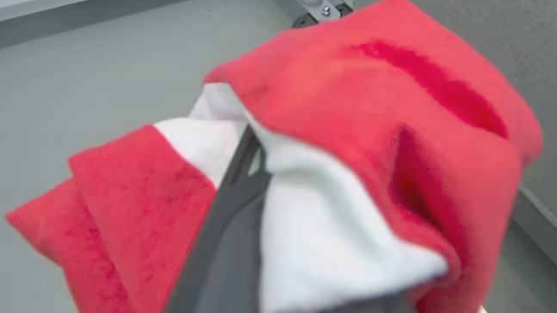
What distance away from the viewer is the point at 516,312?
468 millimetres

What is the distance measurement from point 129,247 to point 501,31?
373mm

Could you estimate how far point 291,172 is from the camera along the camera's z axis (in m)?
0.076

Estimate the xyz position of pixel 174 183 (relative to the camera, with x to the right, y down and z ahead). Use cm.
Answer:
(-2.4, 0.6, 10.1)

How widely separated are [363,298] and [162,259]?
5.0 cm

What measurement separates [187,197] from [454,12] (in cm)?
38.0

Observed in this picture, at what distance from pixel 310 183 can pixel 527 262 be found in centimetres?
51.9

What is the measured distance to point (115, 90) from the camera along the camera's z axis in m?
0.586

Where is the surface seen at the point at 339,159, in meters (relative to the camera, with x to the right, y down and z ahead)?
(0.011, 0.000, 0.073)

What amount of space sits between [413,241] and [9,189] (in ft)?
1.770

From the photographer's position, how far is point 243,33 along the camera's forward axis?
670mm

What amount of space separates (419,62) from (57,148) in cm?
53.5

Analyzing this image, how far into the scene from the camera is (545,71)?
0.340 metres

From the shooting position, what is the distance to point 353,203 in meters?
0.070

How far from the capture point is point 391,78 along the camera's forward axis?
0.291 ft

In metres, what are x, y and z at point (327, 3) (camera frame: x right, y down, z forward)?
(0.079, -0.241, 0.640)

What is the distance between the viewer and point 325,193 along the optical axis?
73mm

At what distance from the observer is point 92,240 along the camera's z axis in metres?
0.101
